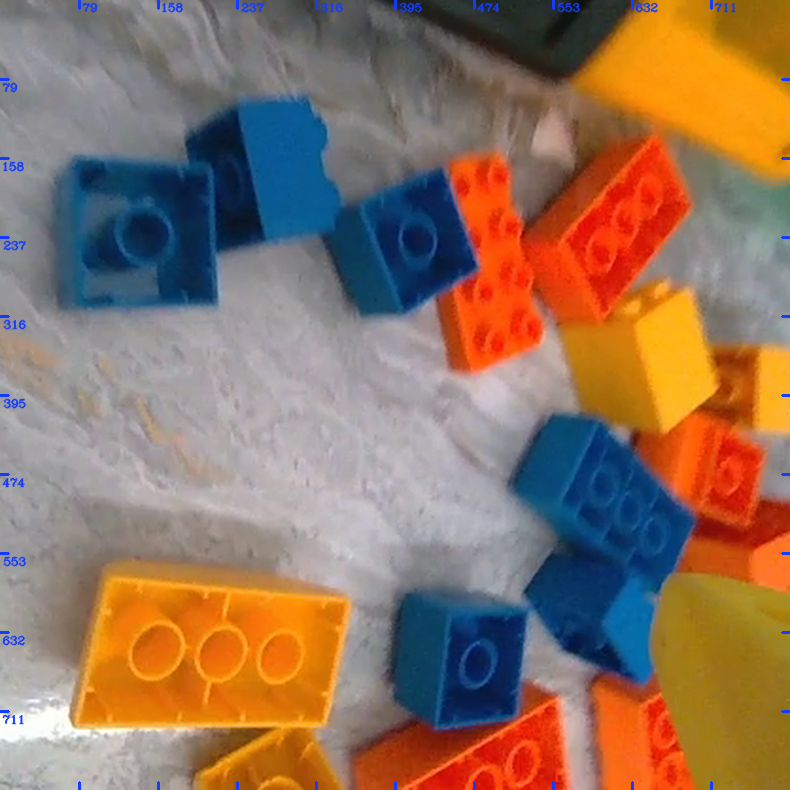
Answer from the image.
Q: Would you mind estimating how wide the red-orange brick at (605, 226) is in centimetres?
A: 3.8
